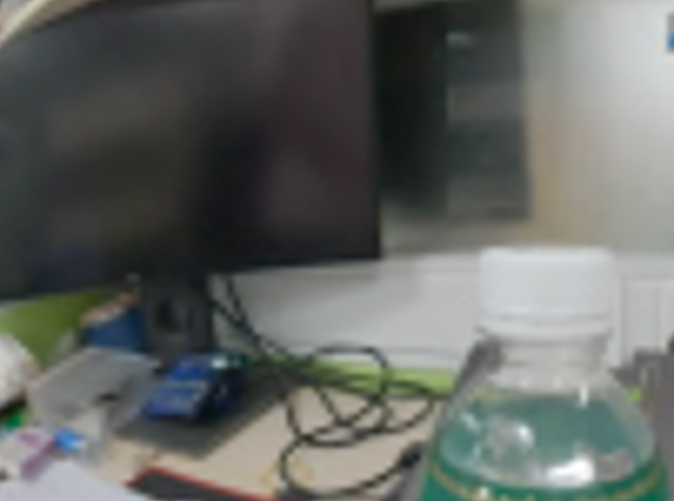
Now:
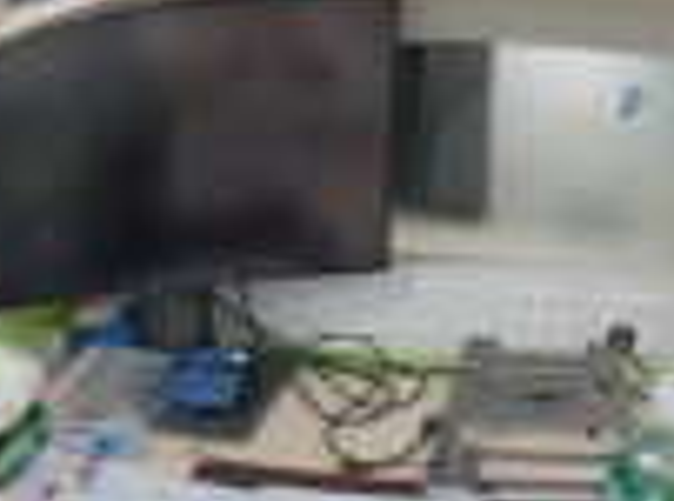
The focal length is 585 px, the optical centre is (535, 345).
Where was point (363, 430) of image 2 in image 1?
[330, 454]
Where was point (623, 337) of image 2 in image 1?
out of view
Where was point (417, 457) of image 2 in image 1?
[374, 491]
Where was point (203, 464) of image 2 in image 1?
[145, 472]
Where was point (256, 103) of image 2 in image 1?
[227, 70]
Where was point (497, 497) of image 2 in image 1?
out of view
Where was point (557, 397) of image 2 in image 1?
hidden
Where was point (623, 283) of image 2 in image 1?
out of view
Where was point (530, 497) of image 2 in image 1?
out of view
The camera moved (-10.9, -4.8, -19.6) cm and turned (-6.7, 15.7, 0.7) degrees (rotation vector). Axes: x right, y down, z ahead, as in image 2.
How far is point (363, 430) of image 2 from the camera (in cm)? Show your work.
In image 1: (330, 454)
Lens distortion: too large to triangulate
Estimated depth: about 61.7 cm
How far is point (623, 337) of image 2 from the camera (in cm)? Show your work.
In image 1: out of view, so can't triangulate
Estimated depth: about 69.6 cm
